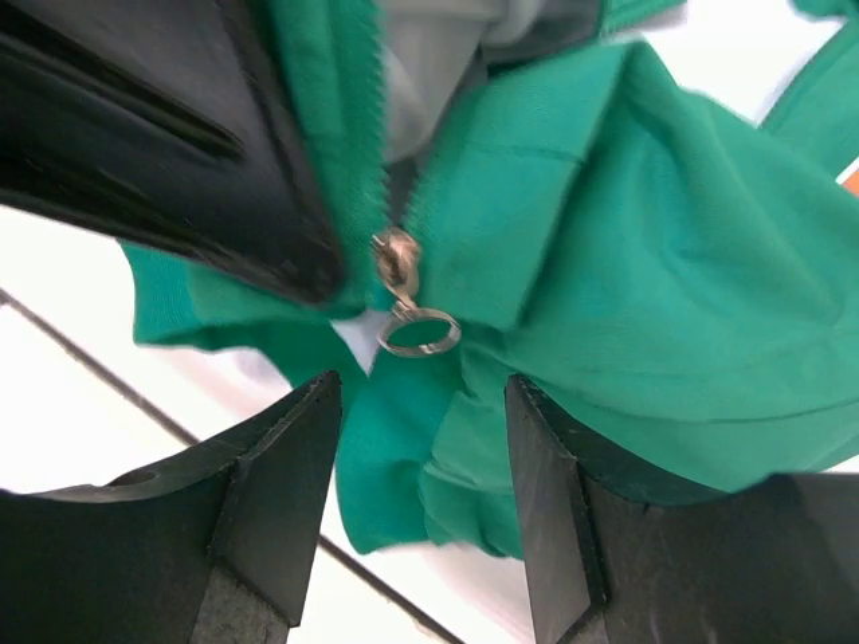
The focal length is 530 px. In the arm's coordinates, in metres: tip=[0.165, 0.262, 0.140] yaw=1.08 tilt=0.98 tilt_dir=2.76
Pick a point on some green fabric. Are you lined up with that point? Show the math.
Green fabric: pixel (636, 251)
Where the gripper would land if it went straight down: (445, 383)
Error right in the image ~ 0.061 m
Error up in the image ~ 0.038 m
Image right, in the arm's axes = (cos(yaw), sin(yaw)) = (cos(1.08), sin(1.08)) = (0.471, 0.882)
Image up, in the arm's axes = (-sin(yaw), cos(yaw)) = (-0.882, 0.471)
Move = error right * image right + error up * image up = 0.061 * (0.471, 0.882) + 0.038 * (-0.882, 0.471) = (-0.005, 0.072) m
Goal = tip + move = (0.165, 0.262) + (-0.005, 0.072) = (0.160, 0.334) m
Length of the move = sqrt((-0.005)**2 + 0.072**2) = 0.072 m
Lined up (within 0.02 m)? 0.072 >= 0.02, so no
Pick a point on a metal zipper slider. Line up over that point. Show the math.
Metal zipper slider: pixel (395, 247)
Where the gripper would land if it went straight down: (445, 383)
Error right in the image ~ 0.001 m
Error up in the image ~ 0.032 m
Image right, in the arm's axes = (cos(yaw), sin(yaw)) = (cos(1.08), sin(1.08)) = (0.471, 0.882)
Image up, in the arm's axes = (-sin(yaw), cos(yaw)) = (-0.882, 0.471)
Move = error right * image right + error up * image up = 0.001 * (0.471, 0.882) + 0.032 * (-0.882, 0.471) = (-0.028, 0.016) m
Goal = tip + move = (0.165, 0.262) + (-0.028, 0.016) = (0.137, 0.278) m
Length of the move = sqrt((-0.028)**2 + 0.016**2) = 0.032 m
Lined up before moving (within 0.02 m)? 0.032 >= 0.02, so no
